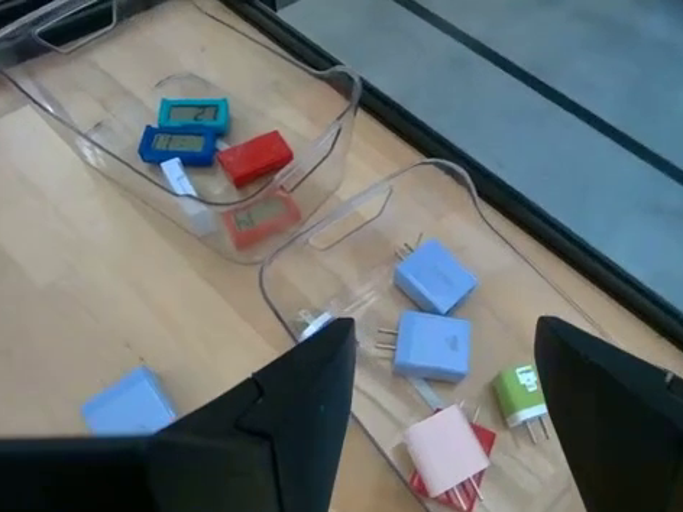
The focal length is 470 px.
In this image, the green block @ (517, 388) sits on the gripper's right.
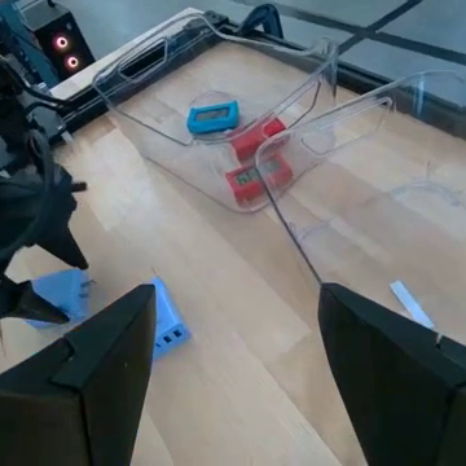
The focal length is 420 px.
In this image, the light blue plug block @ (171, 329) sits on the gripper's left.
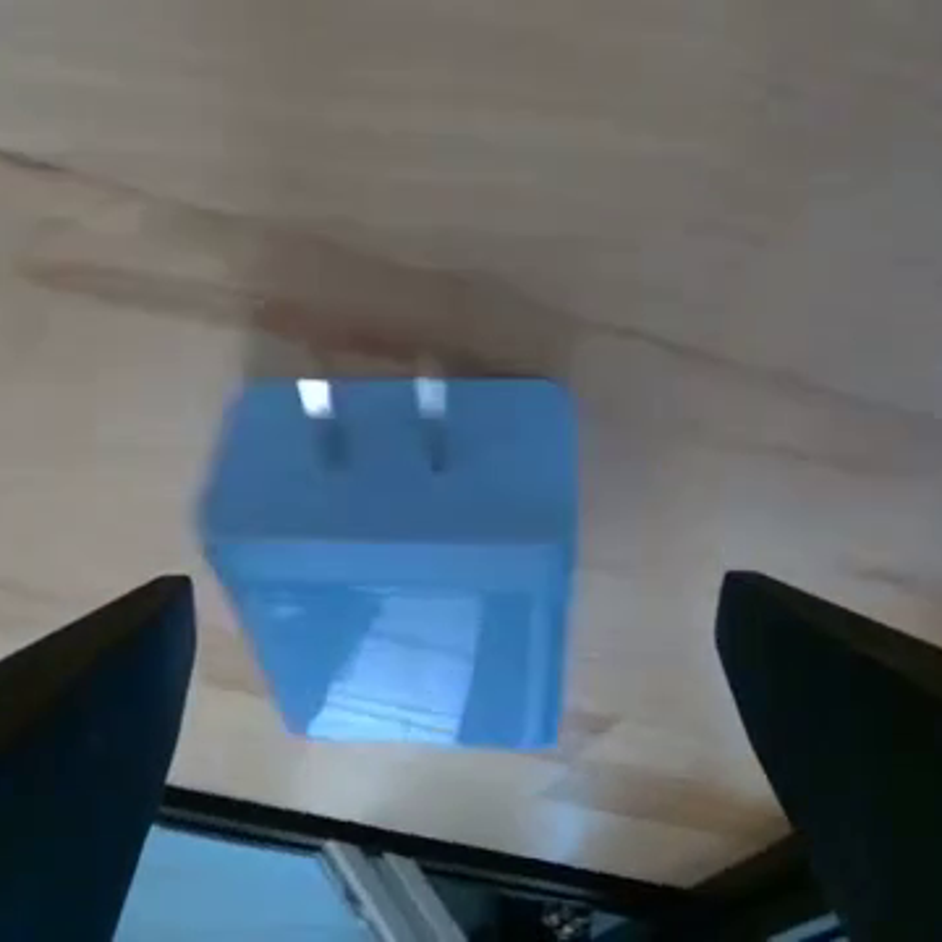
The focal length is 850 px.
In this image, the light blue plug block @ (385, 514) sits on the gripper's left.
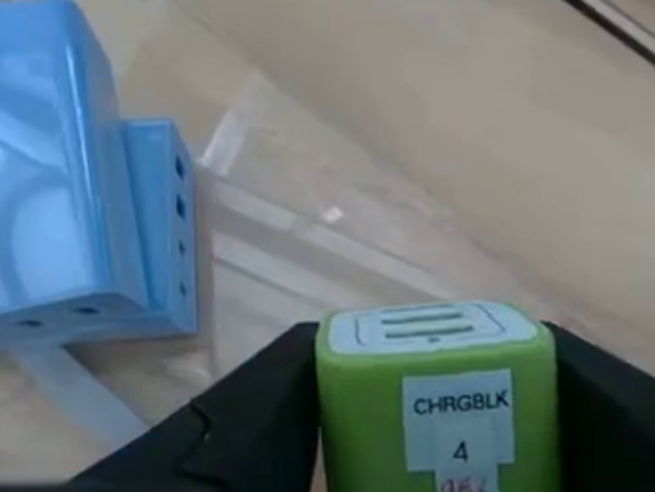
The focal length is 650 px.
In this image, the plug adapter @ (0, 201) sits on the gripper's left.
